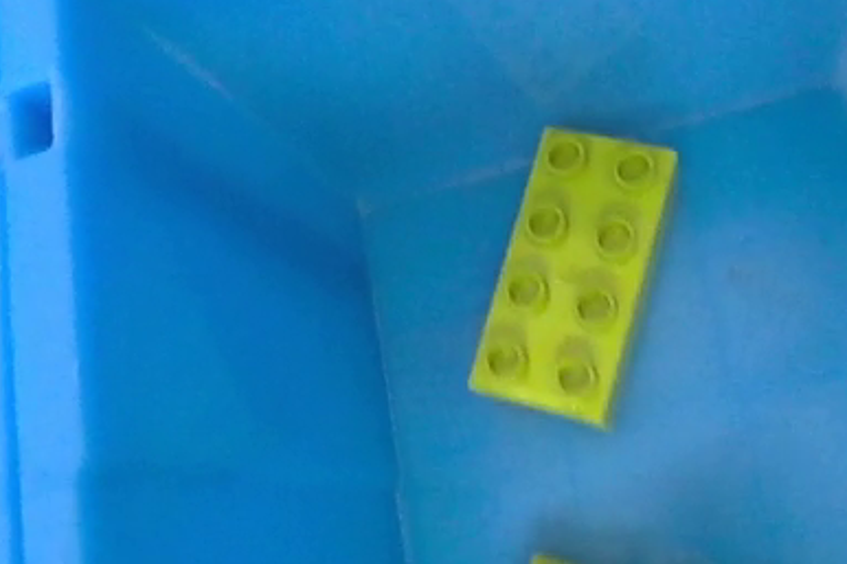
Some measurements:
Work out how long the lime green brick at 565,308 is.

Roughly 6.2 cm at its longest.

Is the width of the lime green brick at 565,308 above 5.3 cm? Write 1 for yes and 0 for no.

0

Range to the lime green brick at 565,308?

19.0 cm or so.

